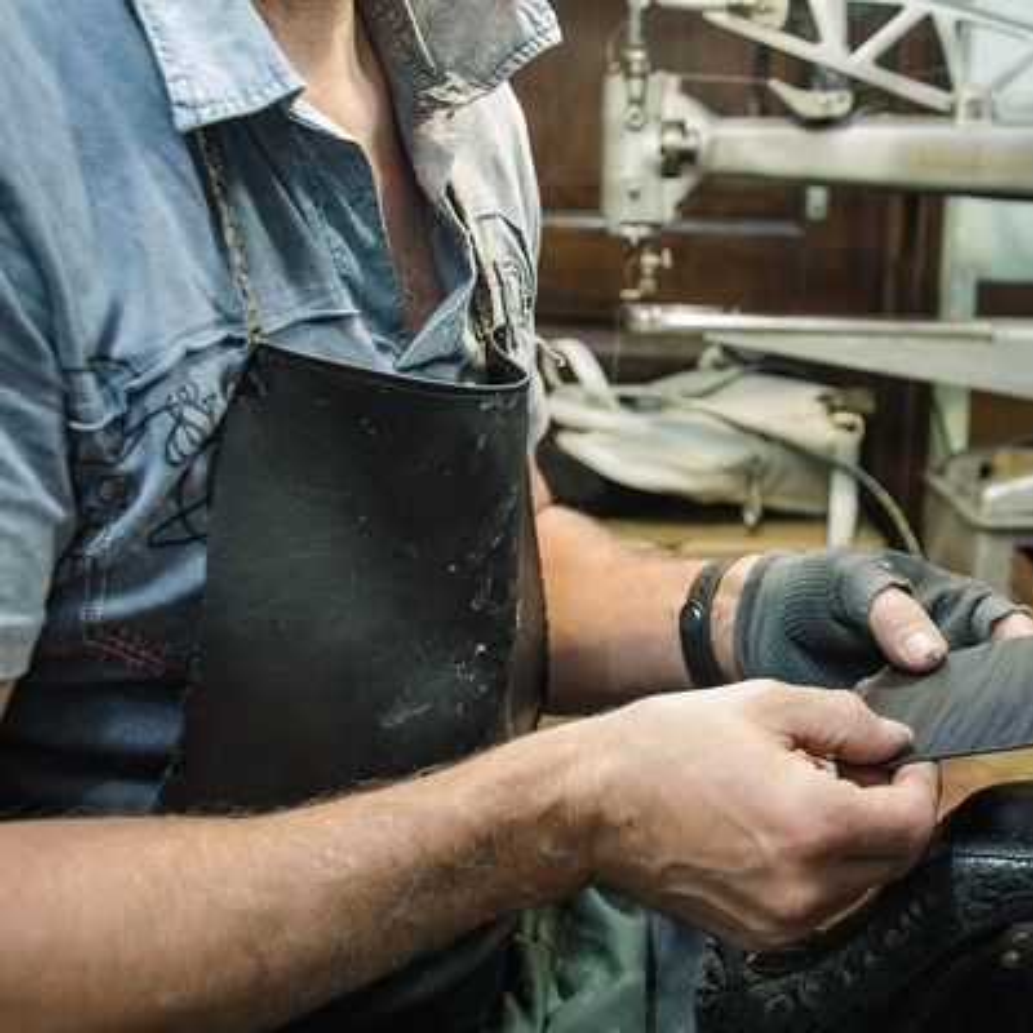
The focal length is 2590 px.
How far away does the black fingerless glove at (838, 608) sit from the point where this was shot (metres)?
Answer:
Looks like 1.279 metres.
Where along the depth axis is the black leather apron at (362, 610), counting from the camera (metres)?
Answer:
The black leather apron at (362, 610) sits about 1.122 metres away.
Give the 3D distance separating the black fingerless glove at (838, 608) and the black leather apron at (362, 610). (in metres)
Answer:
Roughly 0.261 metres in a straight line.
